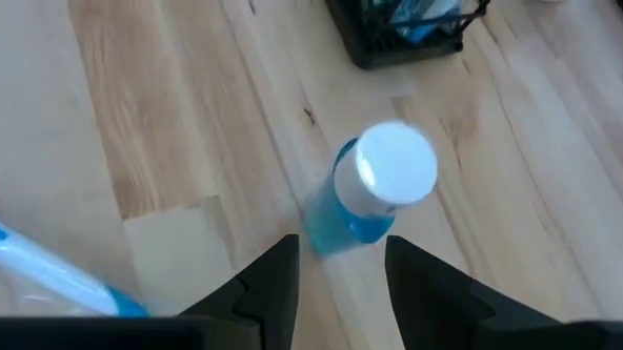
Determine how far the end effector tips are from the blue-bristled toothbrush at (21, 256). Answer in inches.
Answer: 4.8
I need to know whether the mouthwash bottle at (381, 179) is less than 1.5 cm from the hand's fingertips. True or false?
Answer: false
